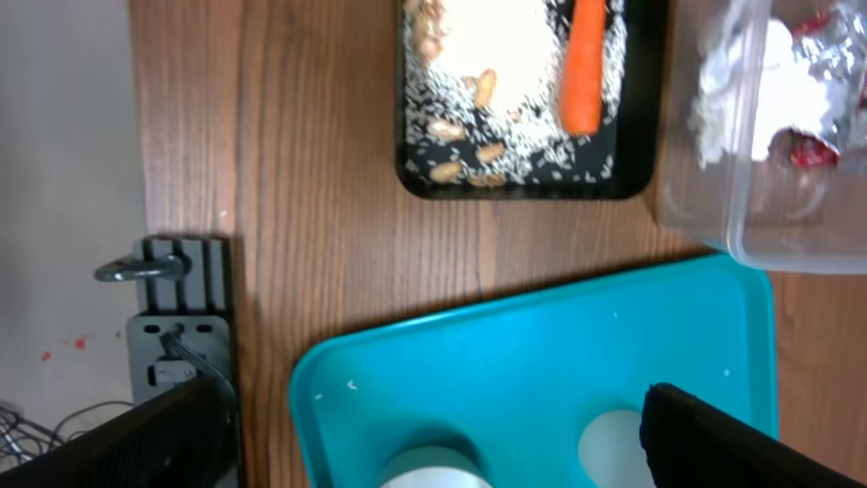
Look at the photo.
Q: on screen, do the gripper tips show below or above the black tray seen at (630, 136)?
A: The gripper tips appear below the black tray seen at (630, 136) in the image.
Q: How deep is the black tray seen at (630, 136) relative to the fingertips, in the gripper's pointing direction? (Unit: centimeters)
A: 26.8 cm in the pointing direction.
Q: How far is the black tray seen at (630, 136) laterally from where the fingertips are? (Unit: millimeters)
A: It's 150 mm right.
